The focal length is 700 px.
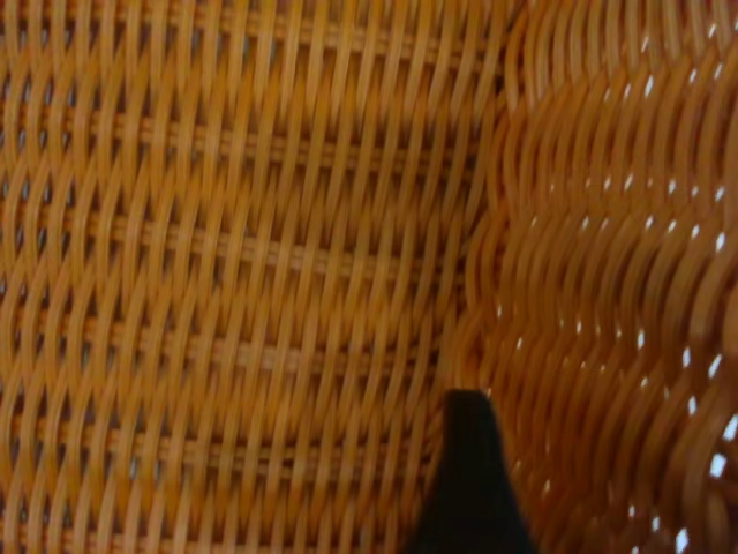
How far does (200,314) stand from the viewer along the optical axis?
20.0 centimetres

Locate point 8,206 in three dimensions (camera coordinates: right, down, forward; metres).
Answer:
(-0.101, -0.022, 0.196)

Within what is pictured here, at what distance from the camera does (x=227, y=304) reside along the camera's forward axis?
0.200m

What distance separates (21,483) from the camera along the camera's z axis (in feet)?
0.667

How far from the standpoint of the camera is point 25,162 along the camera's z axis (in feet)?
0.643

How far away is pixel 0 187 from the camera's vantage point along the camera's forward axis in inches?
7.71

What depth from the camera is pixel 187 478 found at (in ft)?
0.669

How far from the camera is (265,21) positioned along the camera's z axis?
19.4cm

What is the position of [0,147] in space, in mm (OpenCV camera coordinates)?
(-103, -38, 195)

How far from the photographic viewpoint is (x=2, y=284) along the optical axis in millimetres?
198

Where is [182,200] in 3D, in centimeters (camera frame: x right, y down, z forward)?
(-5.4, -2.4, 19.7)

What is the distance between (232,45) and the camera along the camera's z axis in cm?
19.4
